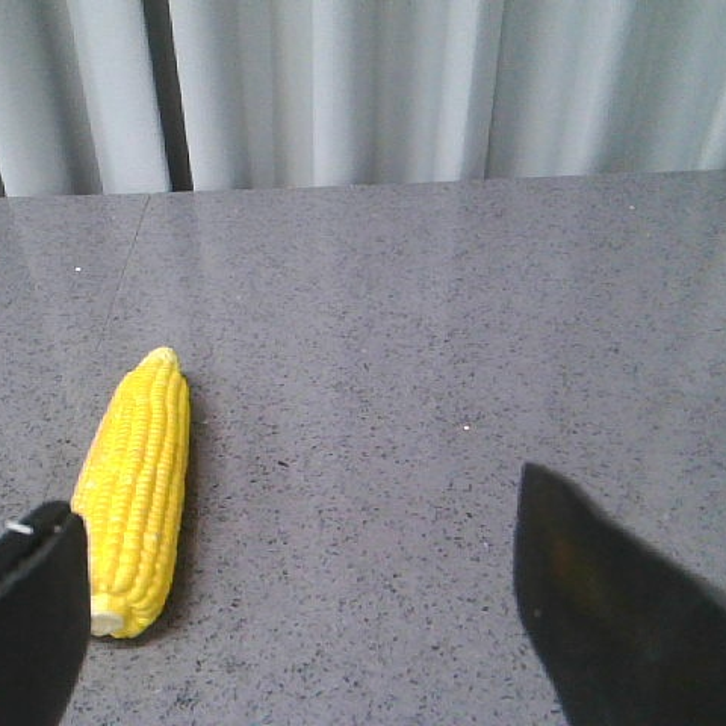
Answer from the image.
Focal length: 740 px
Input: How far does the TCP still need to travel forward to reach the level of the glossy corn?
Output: roughly 18.8 cm
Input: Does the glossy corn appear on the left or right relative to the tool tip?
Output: left
